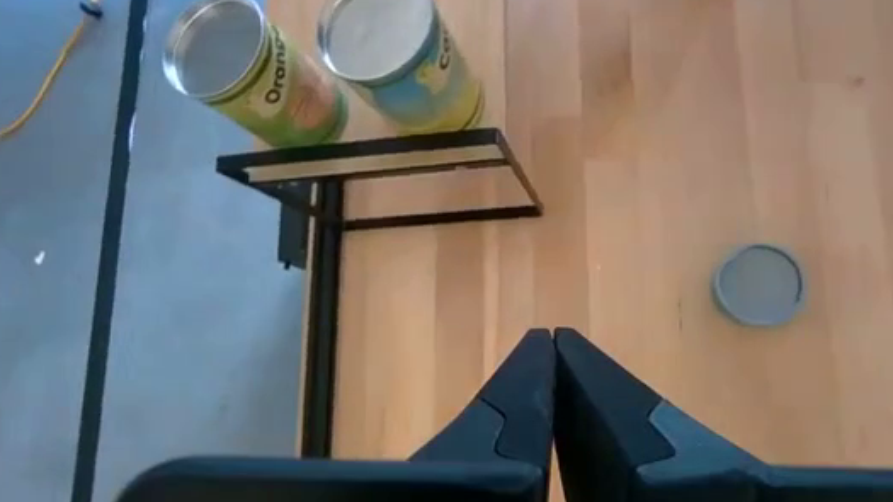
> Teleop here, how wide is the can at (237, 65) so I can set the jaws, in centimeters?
Approx. 5.8 centimeters
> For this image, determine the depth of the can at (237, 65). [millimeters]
Approx. 315 millimeters
